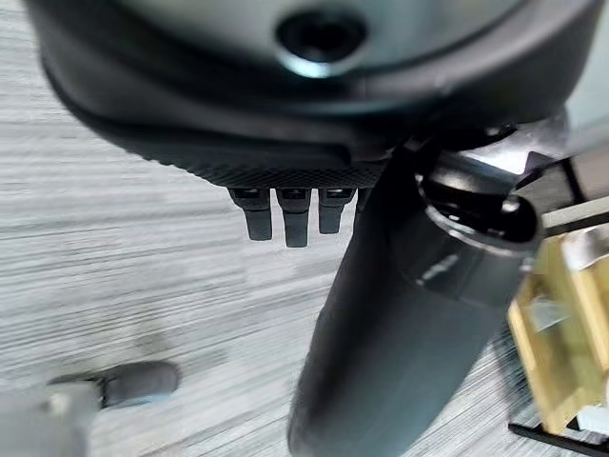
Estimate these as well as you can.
pixel <112, 383> depth value (centimeters): 45.3
point-to-point distance pixel <131, 394>–pixel <472, 357> (centimeters): 56.5
depth of pixel <531, 408> (centimeters): 100.4
